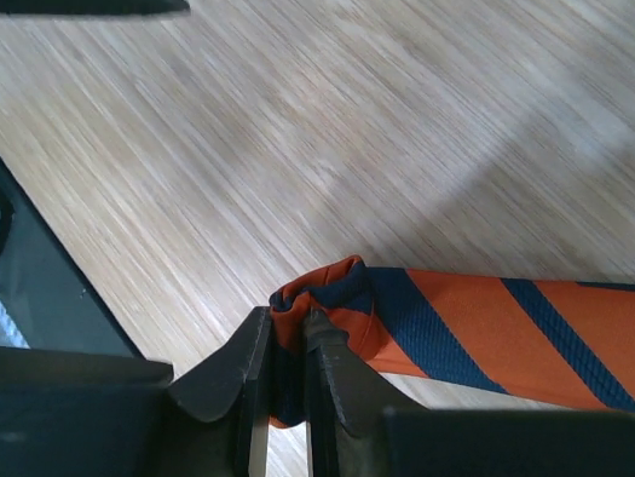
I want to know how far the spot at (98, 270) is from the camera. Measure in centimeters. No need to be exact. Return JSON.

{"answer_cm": 28}

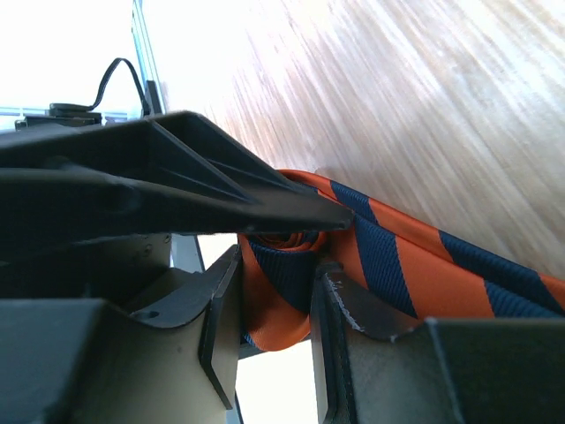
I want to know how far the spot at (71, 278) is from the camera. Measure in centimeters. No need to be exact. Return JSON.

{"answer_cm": 11}

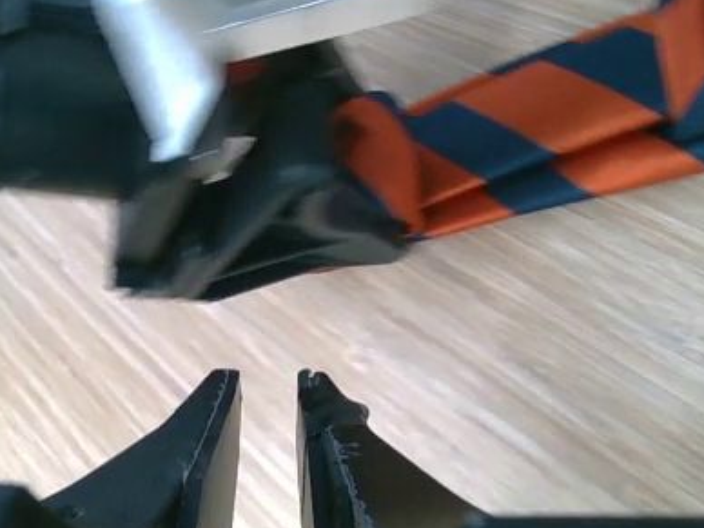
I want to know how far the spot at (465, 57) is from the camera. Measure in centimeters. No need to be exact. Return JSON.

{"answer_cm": 26}

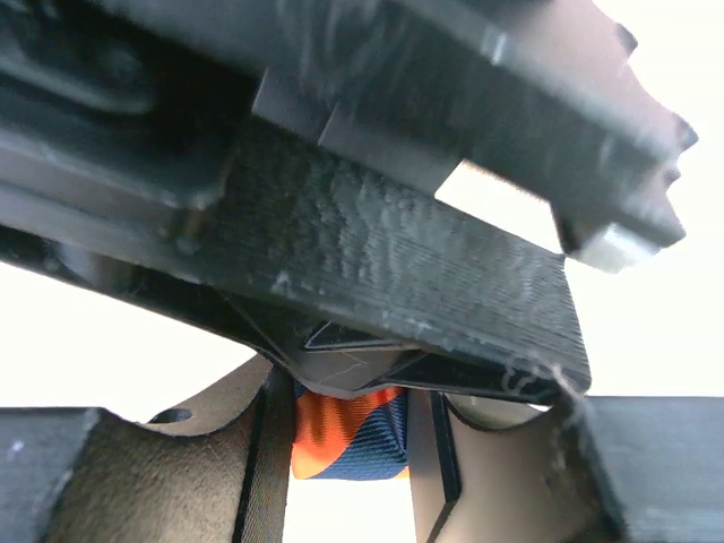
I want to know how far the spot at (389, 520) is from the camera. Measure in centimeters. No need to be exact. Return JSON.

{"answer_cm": 16}

